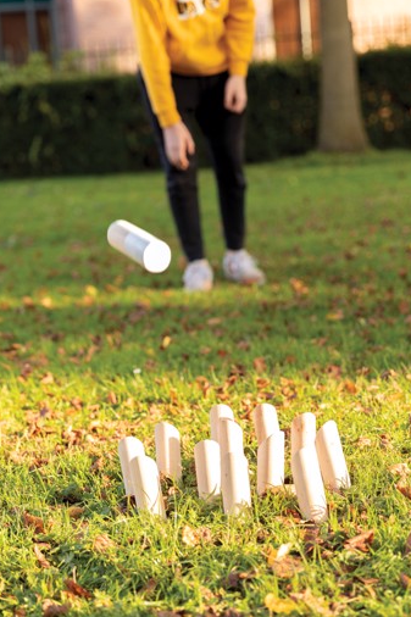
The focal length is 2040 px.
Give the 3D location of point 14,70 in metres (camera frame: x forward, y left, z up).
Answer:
(32.60, 3.06, 3.81)

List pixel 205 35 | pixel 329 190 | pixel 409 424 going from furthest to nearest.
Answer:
pixel 329 190 > pixel 205 35 > pixel 409 424

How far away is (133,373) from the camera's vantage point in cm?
826

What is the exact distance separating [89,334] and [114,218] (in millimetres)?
9384

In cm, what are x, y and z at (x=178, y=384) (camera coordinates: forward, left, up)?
(781, 10, -29)

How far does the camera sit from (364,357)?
8208 millimetres

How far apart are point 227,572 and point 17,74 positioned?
1074 inches

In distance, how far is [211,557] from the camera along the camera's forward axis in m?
4.93

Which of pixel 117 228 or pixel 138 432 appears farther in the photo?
pixel 138 432

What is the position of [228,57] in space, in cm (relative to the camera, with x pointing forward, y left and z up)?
(1126, -13, 138)

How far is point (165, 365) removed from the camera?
8.45 m

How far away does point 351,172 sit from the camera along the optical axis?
2463cm

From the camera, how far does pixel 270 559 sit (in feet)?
15.9

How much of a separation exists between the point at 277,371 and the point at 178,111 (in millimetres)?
3497

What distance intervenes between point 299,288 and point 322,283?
10.8 inches

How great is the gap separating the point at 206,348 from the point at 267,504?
3.56m

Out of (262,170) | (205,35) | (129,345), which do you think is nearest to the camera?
(129,345)

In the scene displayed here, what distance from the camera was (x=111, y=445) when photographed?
21.6ft

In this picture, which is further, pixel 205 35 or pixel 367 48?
pixel 367 48

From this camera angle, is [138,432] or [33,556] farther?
[138,432]

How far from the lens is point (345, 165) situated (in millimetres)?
26741

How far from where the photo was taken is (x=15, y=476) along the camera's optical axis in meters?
6.13

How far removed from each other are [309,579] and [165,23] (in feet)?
21.2
